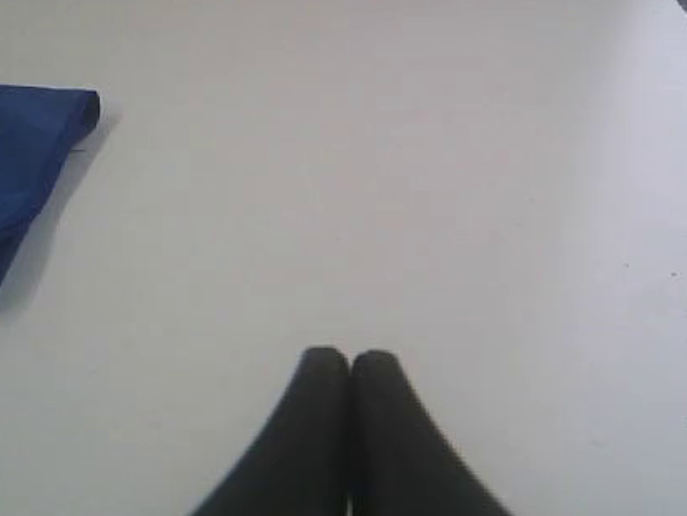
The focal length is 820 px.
Of the point at (205, 125) and the point at (315, 478), which is a longer way from the camera?
=> The point at (205, 125).
Depth reading at the point at (612, 97)?
=> About 50.4 centimetres.
Which of the point at (318, 297) and the point at (360, 473) is at the front, depth-wise?
=> The point at (360, 473).
Please report the distance between the lens and the point at (533, 270).
=> About 38.0 centimetres.
In this picture, how far from the camera is the point at (548, 147)?
=> About 46.0 centimetres.
